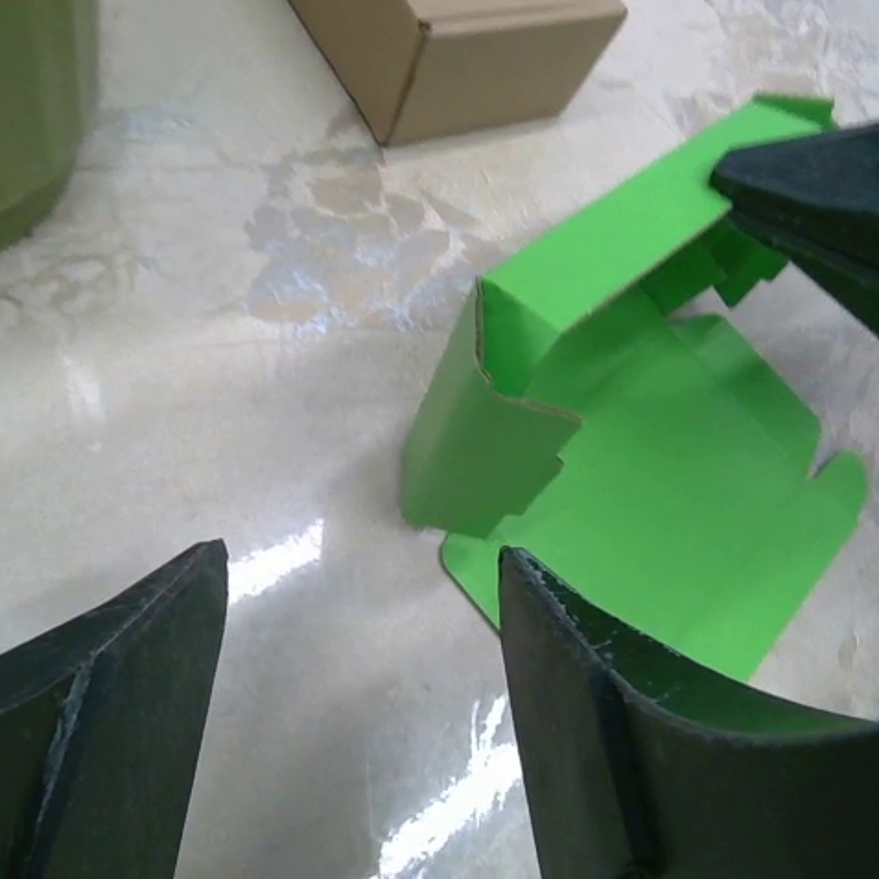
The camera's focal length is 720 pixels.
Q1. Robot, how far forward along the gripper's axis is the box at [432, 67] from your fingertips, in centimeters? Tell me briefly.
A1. Around 17.4 cm to go.

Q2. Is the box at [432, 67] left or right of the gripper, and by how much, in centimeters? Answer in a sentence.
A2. It comes to 2.0 cm to the right.

